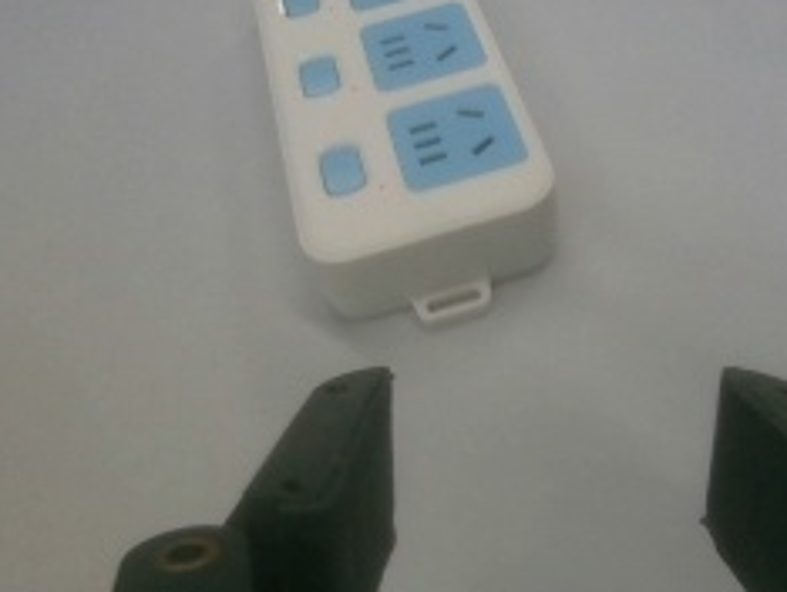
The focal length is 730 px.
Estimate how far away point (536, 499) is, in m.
0.183
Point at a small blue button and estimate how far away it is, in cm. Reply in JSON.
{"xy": [341, 163], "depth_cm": 20.5}
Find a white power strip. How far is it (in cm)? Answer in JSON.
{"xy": [415, 153], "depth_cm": 20.3}
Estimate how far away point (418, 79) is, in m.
0.218
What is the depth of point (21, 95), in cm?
28.2
